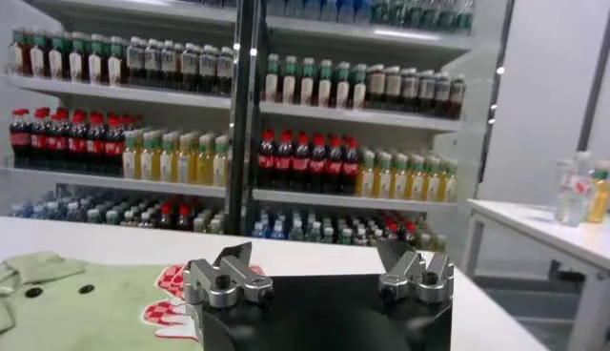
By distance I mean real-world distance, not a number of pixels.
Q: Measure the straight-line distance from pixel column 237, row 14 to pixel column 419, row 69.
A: approx. 95 cm
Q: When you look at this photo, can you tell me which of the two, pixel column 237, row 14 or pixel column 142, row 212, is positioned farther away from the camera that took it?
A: pixel column 142, row 212
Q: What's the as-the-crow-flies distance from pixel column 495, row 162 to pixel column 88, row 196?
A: approx. 222 cm
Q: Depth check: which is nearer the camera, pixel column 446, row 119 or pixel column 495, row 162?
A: pixel column 446, row 119
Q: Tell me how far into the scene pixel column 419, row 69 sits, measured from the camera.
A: approx. 159 cm
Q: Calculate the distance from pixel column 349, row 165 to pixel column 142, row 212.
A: approx. 91 cm
